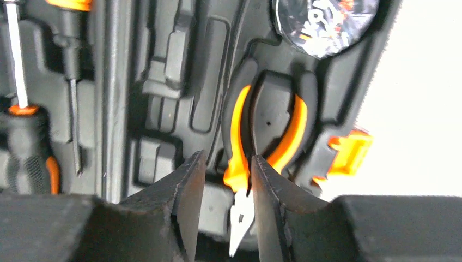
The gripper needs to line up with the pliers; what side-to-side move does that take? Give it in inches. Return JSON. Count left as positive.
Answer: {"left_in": -1.6}
